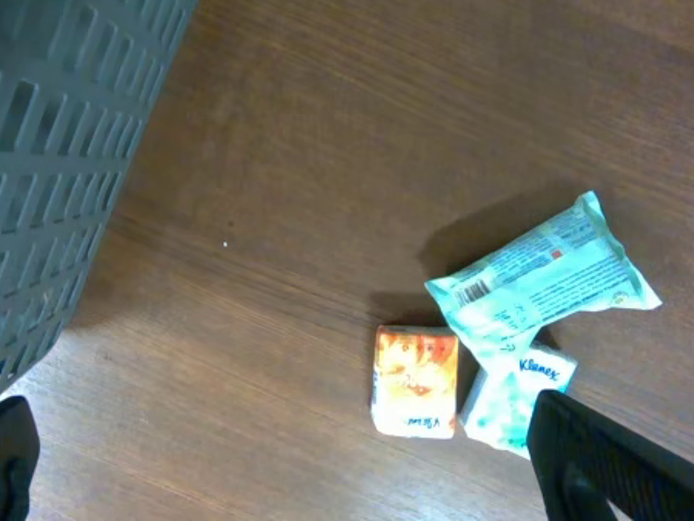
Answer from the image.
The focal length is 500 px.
I'm curious how wide the orange box at x=414, y=398 is.
A: 5.6 cm B: 11.7 cm
A
Distance of the teal packet at x=560, y=273 relative to the orange box at x=414, y=398?
A: 3.0 cm B: 12.7 cm C: 6.2 cm
B
What's the camera's distance to the teal packet at x=560, y=273?
A: 22.0 cm B: 32.0 cm
B
How big is the orange box at x=414, y=398 along its longest side?
A: 4.3 cm B: 1.4 cm C: 7.8 cm D: 2.4 cm
C
